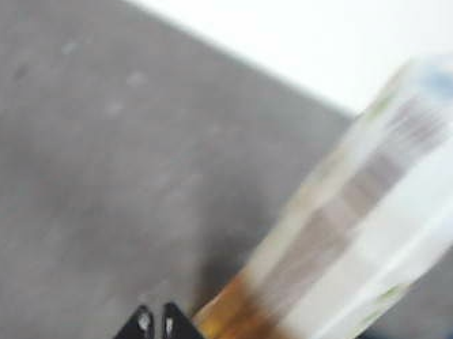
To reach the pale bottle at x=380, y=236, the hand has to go right.
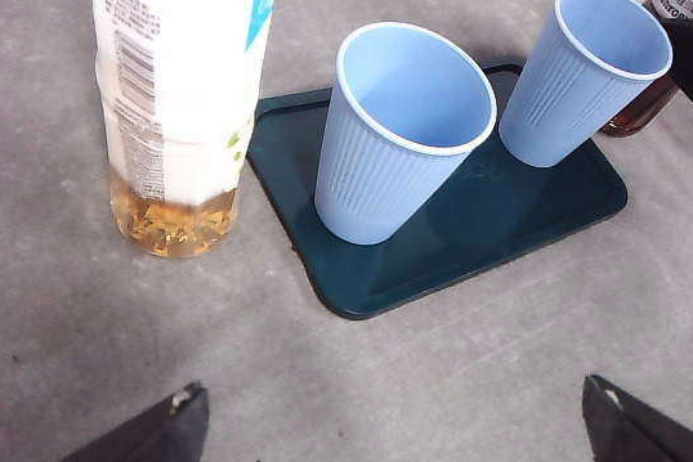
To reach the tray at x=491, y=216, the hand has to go right.
